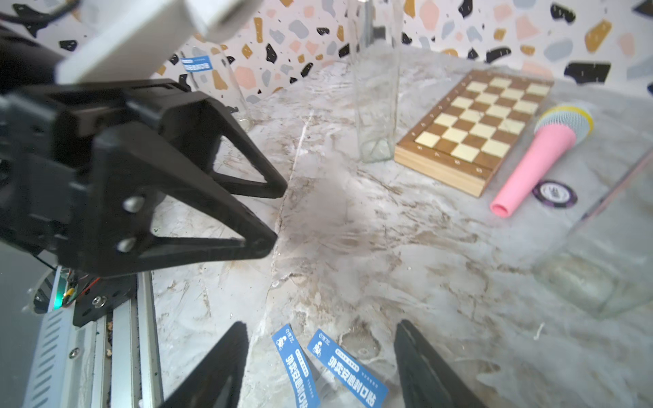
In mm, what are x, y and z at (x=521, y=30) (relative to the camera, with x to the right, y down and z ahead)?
(380, -304, 433)

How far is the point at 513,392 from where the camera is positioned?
17.5 centimetres

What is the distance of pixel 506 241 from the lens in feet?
0.804

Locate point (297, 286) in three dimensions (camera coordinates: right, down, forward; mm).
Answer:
(-28, 88, 259)

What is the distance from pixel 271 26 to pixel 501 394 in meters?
0.739

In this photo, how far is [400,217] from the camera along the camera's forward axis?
289 millimetres

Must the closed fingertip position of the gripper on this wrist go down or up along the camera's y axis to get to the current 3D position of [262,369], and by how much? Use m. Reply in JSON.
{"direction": "down", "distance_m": 0.096}

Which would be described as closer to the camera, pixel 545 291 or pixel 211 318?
pixel 545 291

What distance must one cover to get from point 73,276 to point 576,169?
67.3cm

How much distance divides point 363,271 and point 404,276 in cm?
4.3

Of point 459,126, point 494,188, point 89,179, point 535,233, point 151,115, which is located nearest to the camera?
point 89,179

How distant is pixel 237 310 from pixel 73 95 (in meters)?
0.226

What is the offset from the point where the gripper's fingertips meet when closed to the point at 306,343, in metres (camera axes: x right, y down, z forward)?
(-0.015, 0.077, 0.127)

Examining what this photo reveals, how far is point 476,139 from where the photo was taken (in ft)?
0.994

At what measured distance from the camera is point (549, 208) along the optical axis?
257 millimetres

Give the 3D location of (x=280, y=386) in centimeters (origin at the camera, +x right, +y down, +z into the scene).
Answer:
(-3.7, 15.4, 20.5)

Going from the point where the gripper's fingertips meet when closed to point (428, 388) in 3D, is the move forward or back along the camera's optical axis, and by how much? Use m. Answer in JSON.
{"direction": "back", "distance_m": 0.026}

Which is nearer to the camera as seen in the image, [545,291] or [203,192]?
[203,192]

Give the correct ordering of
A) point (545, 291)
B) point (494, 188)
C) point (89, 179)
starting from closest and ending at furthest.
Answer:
point (89, 179) < point (545, 291) < point (494, 188)

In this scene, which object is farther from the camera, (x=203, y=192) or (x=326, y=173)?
(x=326, y=173)

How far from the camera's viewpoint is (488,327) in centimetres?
20.2

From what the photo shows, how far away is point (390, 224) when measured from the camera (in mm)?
285

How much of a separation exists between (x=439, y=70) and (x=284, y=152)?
1.230ft

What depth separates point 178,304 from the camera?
0.899ft

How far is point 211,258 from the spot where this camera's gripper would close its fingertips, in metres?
0.066

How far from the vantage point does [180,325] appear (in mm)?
258

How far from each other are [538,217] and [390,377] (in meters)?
0.228
